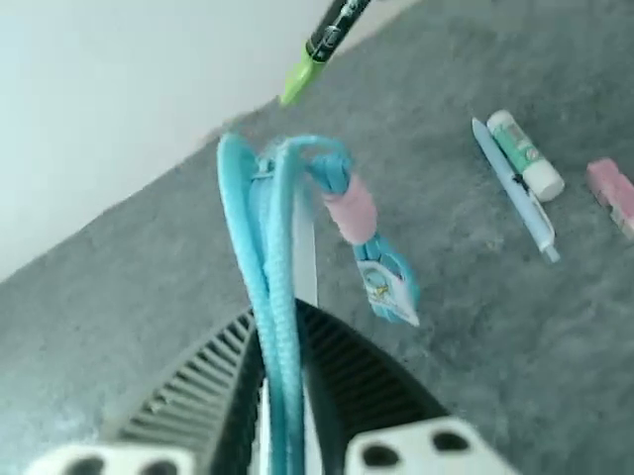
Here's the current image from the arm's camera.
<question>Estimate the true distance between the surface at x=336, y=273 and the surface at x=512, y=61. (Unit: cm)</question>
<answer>25.4 cm</answer>
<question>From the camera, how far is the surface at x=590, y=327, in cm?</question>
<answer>26.8 cm</answer>
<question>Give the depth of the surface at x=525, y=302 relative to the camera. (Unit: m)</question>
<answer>0.288 m</answer>
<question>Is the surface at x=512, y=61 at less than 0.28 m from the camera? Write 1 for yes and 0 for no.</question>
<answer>0</answer>
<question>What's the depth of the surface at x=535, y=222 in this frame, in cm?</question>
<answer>31.0 cm</answer>
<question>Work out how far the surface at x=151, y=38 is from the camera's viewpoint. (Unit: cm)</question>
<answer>41.5 cm</answer>
